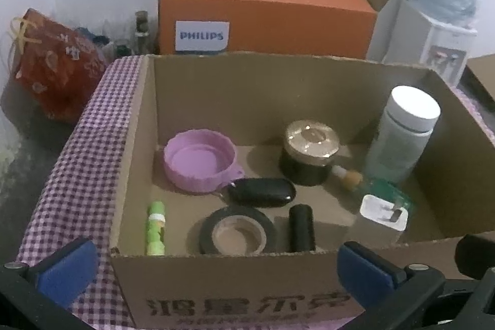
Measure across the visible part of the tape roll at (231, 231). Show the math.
Real size ~ 6.4 cm
Edge pixels: (201, 229), (276, 231)
Size in the image = sqrt((276 - 201)**2 + (231 - 229)**2) = 75 px
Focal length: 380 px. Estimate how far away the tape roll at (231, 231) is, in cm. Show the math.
Distance from the camera = focal length * real size / size in the image = 380 * 6.4 / 75 = 32.4 cm
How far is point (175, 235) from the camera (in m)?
0.327
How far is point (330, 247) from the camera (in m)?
0.323
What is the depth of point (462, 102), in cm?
31.2
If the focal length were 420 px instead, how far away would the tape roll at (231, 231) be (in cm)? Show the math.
Distance from the camera = focal length * real size / size in the image = 420 * 6.4 / 75 = 35.8 cm
